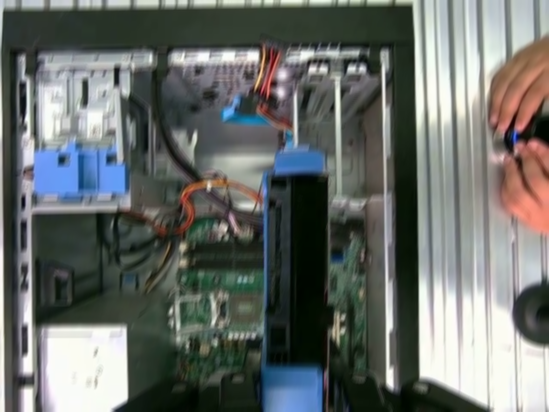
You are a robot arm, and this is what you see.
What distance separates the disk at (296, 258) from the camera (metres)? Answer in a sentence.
It's roughly 0.129 meters from the lens.
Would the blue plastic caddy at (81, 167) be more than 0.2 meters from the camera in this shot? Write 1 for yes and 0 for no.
1
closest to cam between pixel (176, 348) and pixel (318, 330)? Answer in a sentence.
The closer one is pixel (318, 330).
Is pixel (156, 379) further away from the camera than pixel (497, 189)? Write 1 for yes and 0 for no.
0
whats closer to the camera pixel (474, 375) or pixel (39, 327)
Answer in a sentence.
Pixel (39, 327) is closer to the camera.
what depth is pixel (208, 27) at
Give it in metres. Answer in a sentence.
The depth is 0.291 meters.
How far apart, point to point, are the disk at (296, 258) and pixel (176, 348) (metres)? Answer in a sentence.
It comes to 0.381 meters.
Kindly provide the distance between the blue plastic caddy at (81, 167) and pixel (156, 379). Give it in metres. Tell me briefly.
0.243 meters or so.
